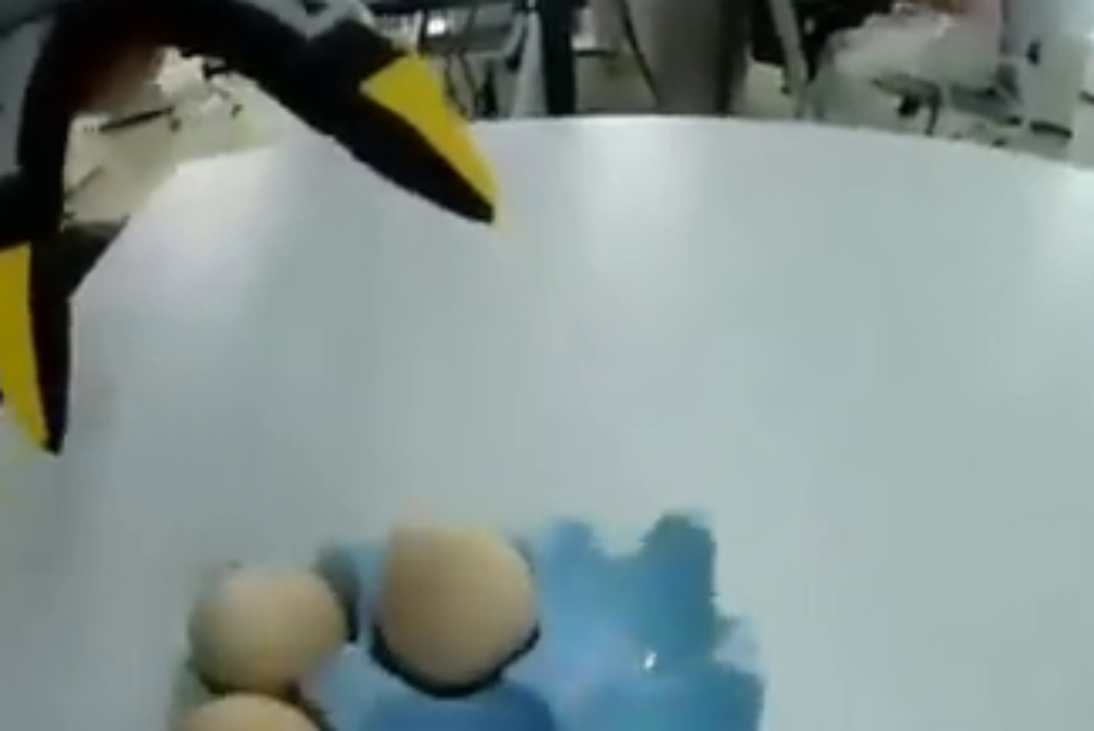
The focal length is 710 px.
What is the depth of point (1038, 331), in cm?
29.6
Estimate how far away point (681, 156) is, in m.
0.450
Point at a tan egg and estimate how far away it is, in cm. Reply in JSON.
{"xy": [452, 604], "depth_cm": 15.9}
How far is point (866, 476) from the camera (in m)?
0.235
